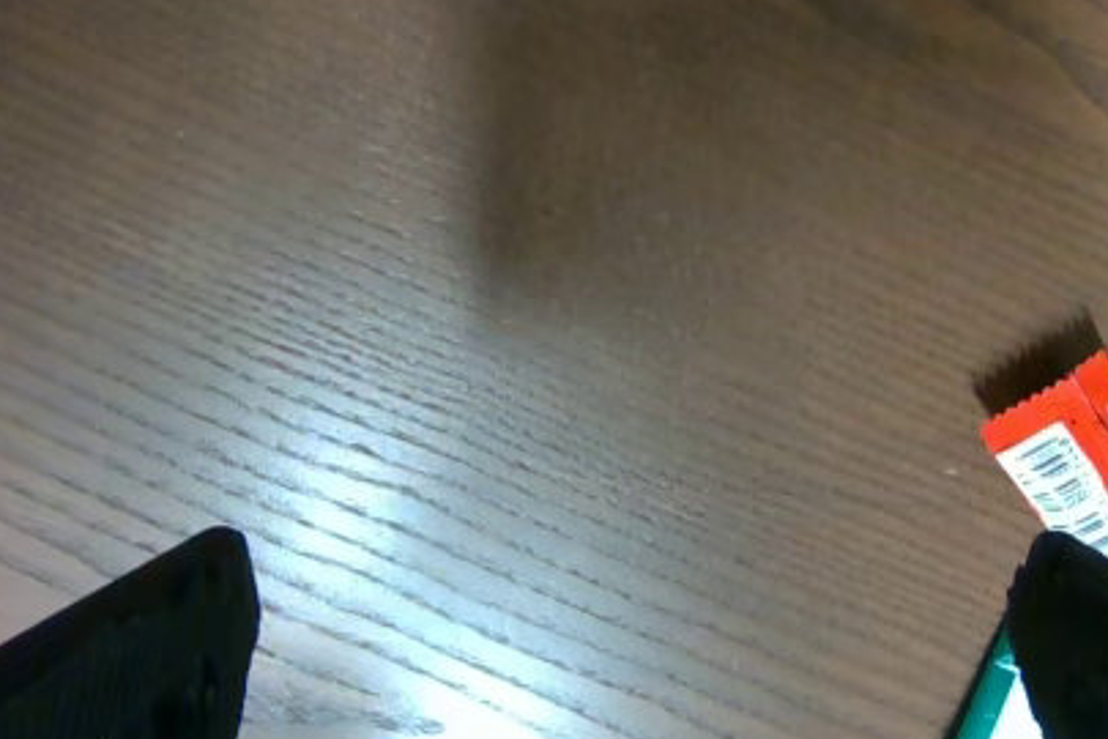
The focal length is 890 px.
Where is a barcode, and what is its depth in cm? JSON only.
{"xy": [1049, 469], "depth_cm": 19.2}
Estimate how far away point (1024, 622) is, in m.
0.09
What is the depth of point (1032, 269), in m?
0.20
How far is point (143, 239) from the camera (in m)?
0.19
